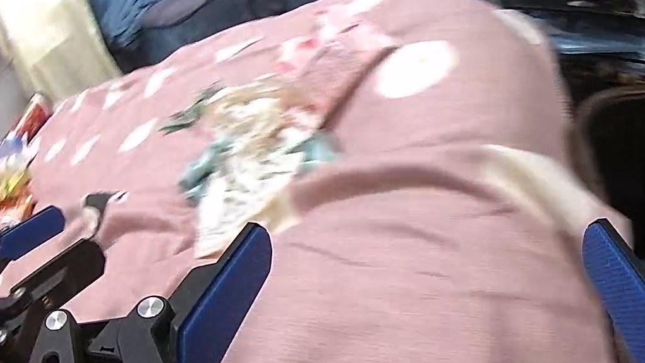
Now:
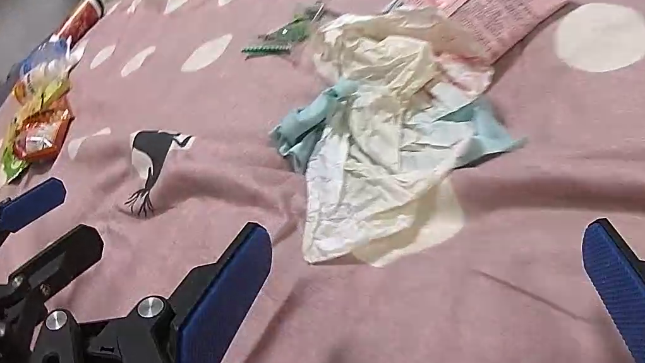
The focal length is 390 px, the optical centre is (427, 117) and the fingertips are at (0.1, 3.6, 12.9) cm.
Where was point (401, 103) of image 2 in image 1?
[259, 146]
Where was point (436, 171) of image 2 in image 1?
[279, 187]
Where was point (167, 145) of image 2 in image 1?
[108, 200]
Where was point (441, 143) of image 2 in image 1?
[286, 169]
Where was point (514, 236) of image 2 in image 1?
[317, 220]
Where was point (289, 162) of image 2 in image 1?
[192, 201]
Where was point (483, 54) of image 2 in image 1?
[322, 101]
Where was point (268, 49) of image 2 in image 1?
[179, 125]
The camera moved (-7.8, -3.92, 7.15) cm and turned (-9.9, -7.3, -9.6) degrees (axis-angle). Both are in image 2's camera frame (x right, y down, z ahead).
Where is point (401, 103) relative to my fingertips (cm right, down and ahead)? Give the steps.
In image 1: (259, 146)
Lens distortion: too large to triangulate
Depth ≈ 23.0 cm
Right of the camera = (x − centre x) × depth / focal length = (401 − 427) × 23.0 / 390 = -1.5 cm
Down from the camera = (y − centre y) × depth / focal length = (103 − 117) × 23.0 / 390 = -0.8 cm
From the fingertips = (right, down, depth) − fingertips = (-1.5, -0.8, 23.0) − (0.1, 3.6, 12.9) = (-1.6, -4.4, 10.1) cm
Between the fingers? no
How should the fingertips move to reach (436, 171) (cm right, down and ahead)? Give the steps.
In image 1: (279, 187)
Lens distortion: too large to triangulate
Depth ≈ 19.8 cm
Right of the camera = (x − centre x) × depth / focal length = (436 − 427) × 19.8 / 390 = 0.5 cm
Down from the camera = (y − centre y) × depth / focal length = (171 − 117) × 19.8 / 390 = 2.7 cm
From the fingertips = (right, down, depth) − fingertips = (0.5, 2.7, 19.8) − (0.1, 3.6, 12.9) = (0.4, -0.9, 6.9) cm
Between the fingers? no
